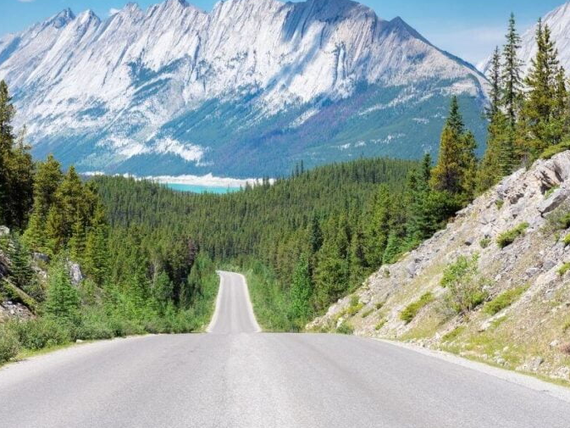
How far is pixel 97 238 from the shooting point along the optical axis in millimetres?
74277

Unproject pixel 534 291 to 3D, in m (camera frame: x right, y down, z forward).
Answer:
(9.07, 2.85, 24.87)

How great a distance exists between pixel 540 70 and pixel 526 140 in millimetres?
8943

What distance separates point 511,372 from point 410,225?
209 ft

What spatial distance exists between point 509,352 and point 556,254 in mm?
7848

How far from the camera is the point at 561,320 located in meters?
20.2

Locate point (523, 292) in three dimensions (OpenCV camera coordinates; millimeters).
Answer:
(9174, 3036, 26207)

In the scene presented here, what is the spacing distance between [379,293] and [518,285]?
32.3 m

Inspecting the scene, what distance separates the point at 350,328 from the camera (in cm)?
4825

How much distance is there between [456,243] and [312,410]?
42.3 meters

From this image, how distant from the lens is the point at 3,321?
28723 millimetres

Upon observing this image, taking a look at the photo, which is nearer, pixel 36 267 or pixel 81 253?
pixel 36 267

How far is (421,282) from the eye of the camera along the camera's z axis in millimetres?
47702

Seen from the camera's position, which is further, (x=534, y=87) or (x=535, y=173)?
(x=534, y=87)

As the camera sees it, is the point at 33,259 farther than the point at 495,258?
Yes

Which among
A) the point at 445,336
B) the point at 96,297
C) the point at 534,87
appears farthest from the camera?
the point at 534,87

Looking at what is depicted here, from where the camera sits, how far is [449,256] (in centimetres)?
4812

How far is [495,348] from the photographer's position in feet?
72.3

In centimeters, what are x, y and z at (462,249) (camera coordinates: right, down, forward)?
(1213, 244, 4627)

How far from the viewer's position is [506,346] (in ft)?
71.2

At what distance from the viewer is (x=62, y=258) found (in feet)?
160

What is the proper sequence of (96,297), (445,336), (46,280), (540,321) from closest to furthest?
(540,321)
(445,336)
(46,280)
(96,297)

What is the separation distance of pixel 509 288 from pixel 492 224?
16102 millimetres
